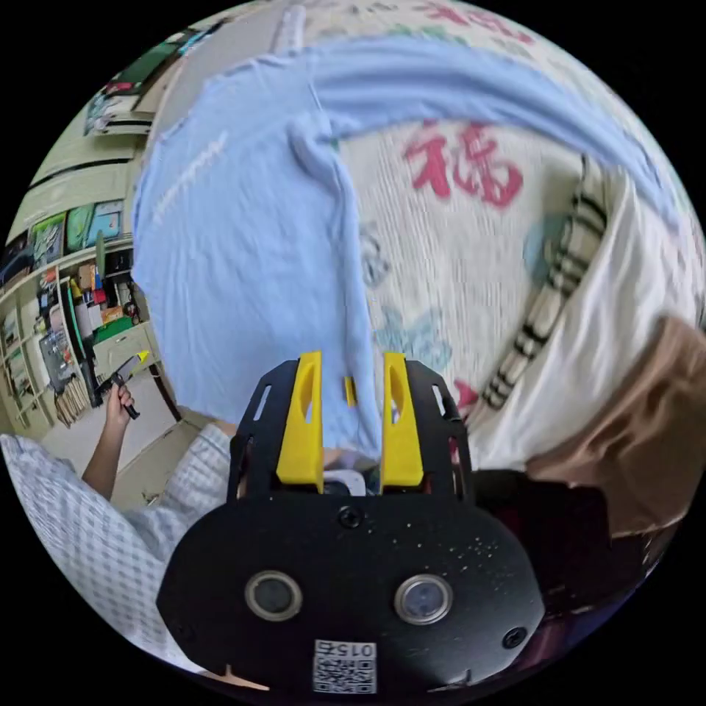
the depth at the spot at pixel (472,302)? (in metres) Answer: 0.198 m
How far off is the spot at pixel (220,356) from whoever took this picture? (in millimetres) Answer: 348 mm
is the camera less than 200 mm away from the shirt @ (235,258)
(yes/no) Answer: No
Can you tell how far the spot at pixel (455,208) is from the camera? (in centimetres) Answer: 15.9 cm
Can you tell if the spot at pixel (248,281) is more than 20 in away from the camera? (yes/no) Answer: No
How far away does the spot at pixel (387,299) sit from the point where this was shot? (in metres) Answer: 0.224 m
